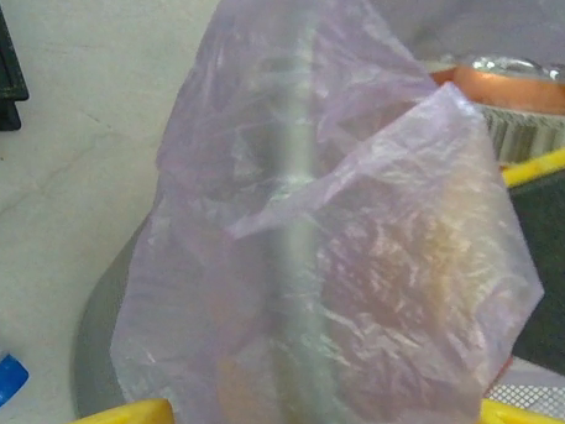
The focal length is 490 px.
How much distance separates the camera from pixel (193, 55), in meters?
The camera is 0.422 meters from pixel (193, 55).
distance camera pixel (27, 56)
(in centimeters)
Estimated at 34.3 centimeters.
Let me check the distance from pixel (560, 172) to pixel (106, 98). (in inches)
Approximately 13.1 inches.
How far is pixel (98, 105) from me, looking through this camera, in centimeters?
Approximately 36.0 centimeters.
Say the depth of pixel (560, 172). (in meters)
Depth: 0.100 meters.
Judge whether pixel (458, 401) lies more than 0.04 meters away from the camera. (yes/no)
yes
